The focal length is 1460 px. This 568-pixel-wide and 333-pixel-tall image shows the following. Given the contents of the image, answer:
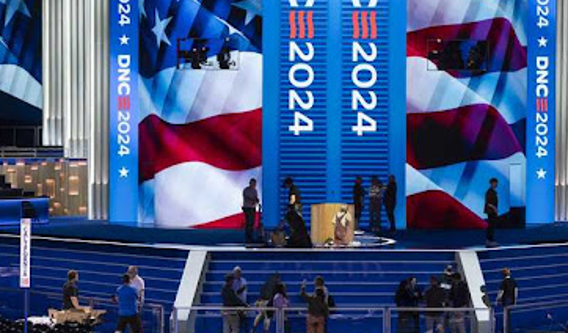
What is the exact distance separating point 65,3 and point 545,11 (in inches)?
498

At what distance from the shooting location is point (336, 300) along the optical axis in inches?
1124

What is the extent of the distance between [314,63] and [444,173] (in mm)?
4088

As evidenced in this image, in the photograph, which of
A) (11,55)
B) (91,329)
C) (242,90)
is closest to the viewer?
(91,329)

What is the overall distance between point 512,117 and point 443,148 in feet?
6.06

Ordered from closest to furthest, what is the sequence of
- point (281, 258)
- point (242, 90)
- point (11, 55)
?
point (281, 258)
point (242, 90)
point (11, 55)

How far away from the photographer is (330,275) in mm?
28966

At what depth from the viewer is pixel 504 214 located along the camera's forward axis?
35.3 m

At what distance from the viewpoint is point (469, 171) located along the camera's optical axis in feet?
115

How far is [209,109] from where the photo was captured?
3488cm

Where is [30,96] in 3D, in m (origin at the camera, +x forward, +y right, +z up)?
(47.04, -8.06, 2.22)

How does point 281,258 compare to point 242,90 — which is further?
point 242,90

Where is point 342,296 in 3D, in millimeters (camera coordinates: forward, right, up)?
(28580, 1150, -2530)

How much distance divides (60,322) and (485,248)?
9.00 m

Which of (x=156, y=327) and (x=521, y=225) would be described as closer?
(x=156, y=327)

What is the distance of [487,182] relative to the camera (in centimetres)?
3512

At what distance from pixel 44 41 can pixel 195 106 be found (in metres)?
7.62

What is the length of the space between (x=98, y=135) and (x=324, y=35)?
6.59 meters

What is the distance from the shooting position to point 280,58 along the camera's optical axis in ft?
114

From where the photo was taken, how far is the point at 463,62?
114 ft

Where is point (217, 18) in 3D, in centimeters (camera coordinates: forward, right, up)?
(3451, -157, 349)

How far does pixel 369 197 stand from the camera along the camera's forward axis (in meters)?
33.7

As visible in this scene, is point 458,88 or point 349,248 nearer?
point 349,248
